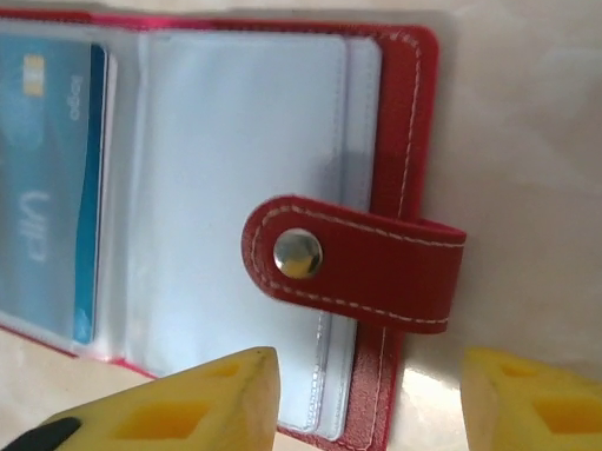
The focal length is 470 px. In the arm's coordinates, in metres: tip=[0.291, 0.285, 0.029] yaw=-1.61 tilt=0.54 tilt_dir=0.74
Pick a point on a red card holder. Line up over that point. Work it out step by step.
Red card holder: at (389, 269)
Spot straight below the gripper: (396, 341)
Gap right in the image ≈ 0.003 m
Gap up in the image ≈ 0.020 m
Image right, in the arm's axes = (cos(yaw), sin(yaw)) = (cos(-1.61), sin(-1.61)) = (-0.039, -0.999)
Image up, in the arm's axes = (-sin(yaw), cos(yaw)) = (0.999, -0.039)
Move = gap right × image right + gap up × image up = 0.003 × (-0.039, -0.999) + 0.020 × (0.999, -0.039) = (0.020, -0.004) m
New position = tip + move = (0.291, 0.285) + (0.020, -0.004) = (0.311, 0.281) m
Length of the move = √(0.020² + (-0.004)²) = 0.02040 m
Lined up before moving (within 0.02 m)? 0.02040 ≥ 0.02, so no
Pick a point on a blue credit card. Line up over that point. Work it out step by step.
Blue credit card: at (46, 80)
Spot straight below the gripper: (396, 341)
Gap right in the image ≈ -0.100 m
Gap up in the image ≈ 0.064 m
Image right, in the arm's axes = (cos(yaw), sin(yaw)) = (cos(-1.61), sin(-1.61)) = (-0.039, -0.999)
Image up, in the arm's axes = (-sin(yaw), cos(yaw)) = (0.999, -0.039)
Move = gap right × image right + gap up × image up = -0.100 × (-0.039, -0.999) + 0.064 × (0.999, -0.039) = (0.068, 0.097) m
New position = tip + move = (0.291, 0.285) + (0.068, 0.097) = (0.359, 0.382) m
Length of the move = √(0.068² + 0.097²) = 0.118 m
Lined up before moving (within 0.02 m)? 0.118 ≥ 0.02, so no
